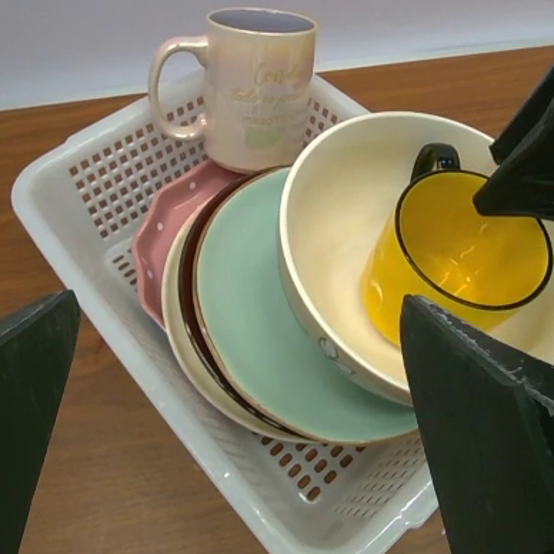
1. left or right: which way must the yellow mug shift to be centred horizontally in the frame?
Left
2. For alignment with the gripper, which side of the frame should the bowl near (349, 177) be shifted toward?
Left
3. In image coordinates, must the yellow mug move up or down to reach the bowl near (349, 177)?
Up
